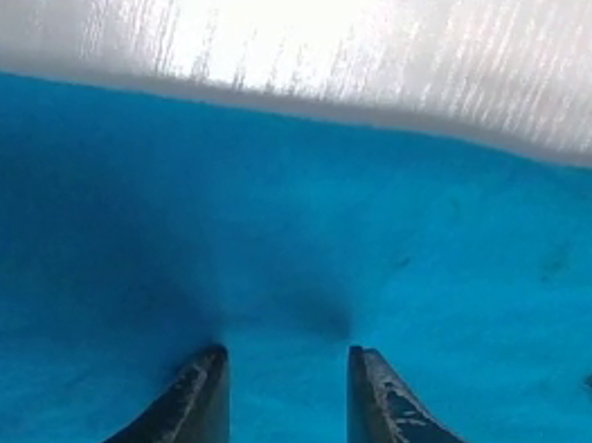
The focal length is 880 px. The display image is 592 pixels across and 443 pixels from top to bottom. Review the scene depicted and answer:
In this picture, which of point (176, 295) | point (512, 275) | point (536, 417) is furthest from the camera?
point (536, 417)

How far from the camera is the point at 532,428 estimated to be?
19.7 cm

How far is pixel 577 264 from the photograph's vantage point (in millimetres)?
167

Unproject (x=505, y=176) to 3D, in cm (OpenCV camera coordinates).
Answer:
(3.6, -0.8, 15.1)

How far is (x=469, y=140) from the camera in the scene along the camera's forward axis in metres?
0.15

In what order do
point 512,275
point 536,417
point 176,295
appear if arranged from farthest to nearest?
1. point 536,417
2. point 512,275
3. point 176,295

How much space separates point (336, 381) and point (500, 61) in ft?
0.22

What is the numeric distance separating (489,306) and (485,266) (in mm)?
12

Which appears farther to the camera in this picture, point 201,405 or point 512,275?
point 512,275

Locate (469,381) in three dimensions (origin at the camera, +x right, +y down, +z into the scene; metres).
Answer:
(0.036, 0.033, 0.180)

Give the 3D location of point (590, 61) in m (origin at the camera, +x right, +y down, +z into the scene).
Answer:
(0.053, -0.029, 0.155)

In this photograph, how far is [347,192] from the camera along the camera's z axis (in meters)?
0.14

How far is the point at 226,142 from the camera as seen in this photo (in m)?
0.13

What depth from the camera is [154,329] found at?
14.5cm

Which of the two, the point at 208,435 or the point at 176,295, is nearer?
the point at 208,435

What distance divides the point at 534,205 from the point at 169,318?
6.8cm

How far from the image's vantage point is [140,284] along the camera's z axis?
0.458 ft

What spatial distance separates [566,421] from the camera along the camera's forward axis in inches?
7.85

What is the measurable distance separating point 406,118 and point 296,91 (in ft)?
0.07

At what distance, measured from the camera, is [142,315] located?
5.62 inches

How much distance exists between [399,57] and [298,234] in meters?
0.03
